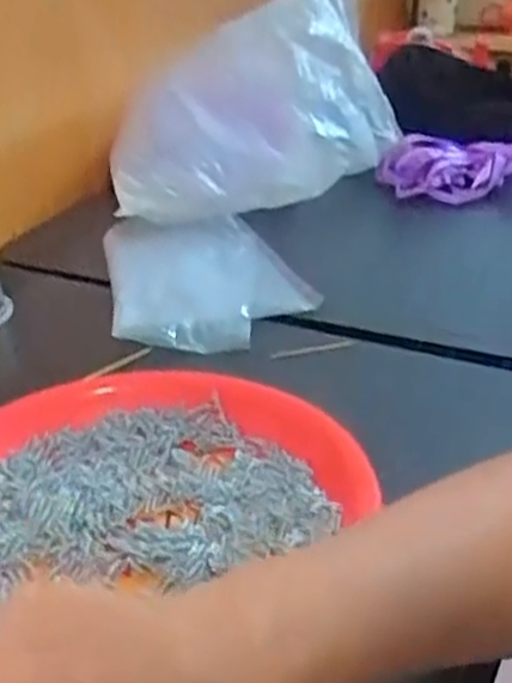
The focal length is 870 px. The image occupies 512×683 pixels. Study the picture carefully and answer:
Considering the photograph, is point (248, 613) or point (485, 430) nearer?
point (248, 613)

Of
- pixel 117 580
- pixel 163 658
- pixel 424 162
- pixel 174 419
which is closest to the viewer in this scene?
pixel 163 658

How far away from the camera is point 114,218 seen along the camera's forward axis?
0.739 metres

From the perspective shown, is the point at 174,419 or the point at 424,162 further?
the point at 424,162

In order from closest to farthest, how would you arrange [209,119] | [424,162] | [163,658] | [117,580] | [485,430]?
[163,658]
[117,580]
[485,430]
[209,119]
[424,162]

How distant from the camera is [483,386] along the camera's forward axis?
579mm

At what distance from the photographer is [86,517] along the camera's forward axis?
42.9 centimetres

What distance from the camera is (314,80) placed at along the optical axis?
821mm

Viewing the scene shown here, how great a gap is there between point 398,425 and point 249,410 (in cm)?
15.2

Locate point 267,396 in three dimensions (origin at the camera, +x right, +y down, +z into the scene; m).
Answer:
(0.007, 0.032, 0.504)

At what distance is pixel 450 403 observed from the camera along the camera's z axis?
23.25 inches

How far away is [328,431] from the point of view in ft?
1.553

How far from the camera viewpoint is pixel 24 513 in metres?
0.437

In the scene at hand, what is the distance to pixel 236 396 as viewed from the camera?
0.511m

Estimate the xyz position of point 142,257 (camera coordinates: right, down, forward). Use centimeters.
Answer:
(-8.8, -6.4, 68.6)

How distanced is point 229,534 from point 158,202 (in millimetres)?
396

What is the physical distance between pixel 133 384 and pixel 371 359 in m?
0.170

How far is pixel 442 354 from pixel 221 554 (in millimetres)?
253

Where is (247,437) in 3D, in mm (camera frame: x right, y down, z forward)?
(-5, 55, 494)

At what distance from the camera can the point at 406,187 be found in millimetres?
858

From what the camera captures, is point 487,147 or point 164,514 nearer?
point 164,514

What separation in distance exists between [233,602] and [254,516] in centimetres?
17.5
